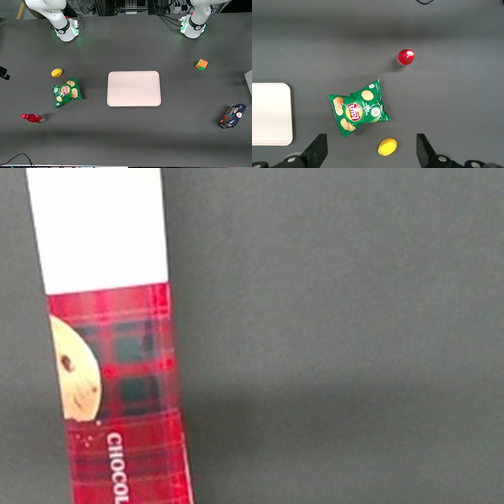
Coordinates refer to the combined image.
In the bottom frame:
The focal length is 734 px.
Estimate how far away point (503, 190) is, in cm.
29.7
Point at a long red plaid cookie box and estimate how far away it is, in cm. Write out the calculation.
Location: (103, 319)
Endpoints: (53, 338), (171, 326)
Size in pixels = √((171 - 53)² + (338 - 326)²) = 119 px
Physical size ≈ 3.5 cm
Distance = focal length × physical size / size in pixels = 734 × 3.5 / 119 = 21.6 cm
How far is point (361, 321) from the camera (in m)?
0.309
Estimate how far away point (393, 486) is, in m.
0.322
